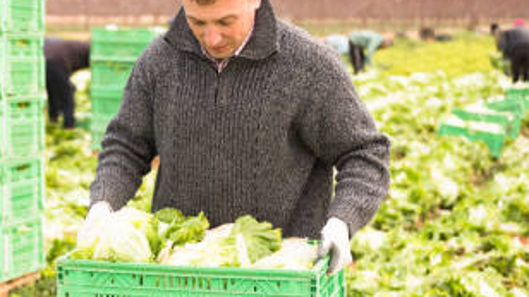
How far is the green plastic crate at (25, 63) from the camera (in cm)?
695.3
